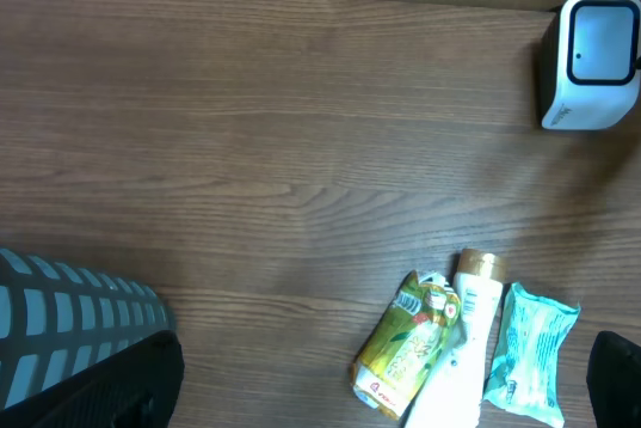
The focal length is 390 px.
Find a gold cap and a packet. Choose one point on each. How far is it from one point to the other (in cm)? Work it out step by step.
Gold cap: at (485, 264), depth ≈ 37.5 cm
Packet: at (396, 359), depth ≈ 36.0 cm
Difference across the image ≈ 12.1 cm
Depth difference = 37.5 - 36.0 = 1.5 cm
Total distance = √(difference across the image² + depth difference²) = √(12.1² + 1.5²) = 12.2 cm
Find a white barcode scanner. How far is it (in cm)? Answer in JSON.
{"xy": [593, 36], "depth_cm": 39.9}
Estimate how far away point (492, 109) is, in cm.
46.6
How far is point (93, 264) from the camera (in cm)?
41.7
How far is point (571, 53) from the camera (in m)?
0.401
